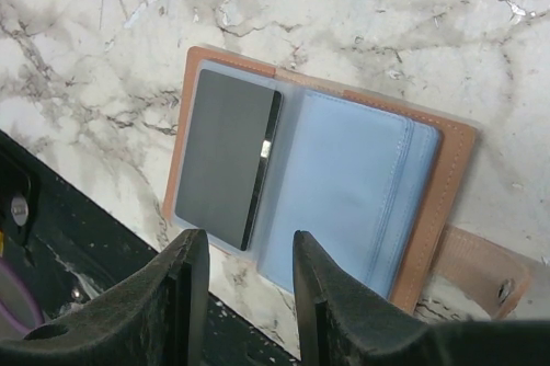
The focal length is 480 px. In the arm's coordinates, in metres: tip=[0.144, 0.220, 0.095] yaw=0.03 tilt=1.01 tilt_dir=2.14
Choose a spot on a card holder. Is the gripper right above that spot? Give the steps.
Card holder: pixel (361, 150)
Going straight down, the gripper lands at: (359, 216)
Offset right in the picture ≈ 0.002 m
Offset up in the picture ≈ 0.028 m
Picture right, in the arm's axes = (cos(yaw), sin(yaw)) = (cos(0.03), sin(0.03)) = (1.000, 0.030)
Picture up, in the arm's axes = (-sin(yaw), cos(yaw)) = (-0.030, 1.000)
Move = offset right × picture right + offset up × picture up = 0.002 × (1.000, 0.030) + 0.028 × (-0.030, 1.000) = (0.001, 0.028) m
Goal = tip + move = (0.144, 0.220) + (0.001, 0.028) = (0.145, 0.248) m
Distance to move = √(0.001² + 0.028²) = 0.028 m
Lined up (within 0.02 m)? 0.028 ≥ 0.02, so no
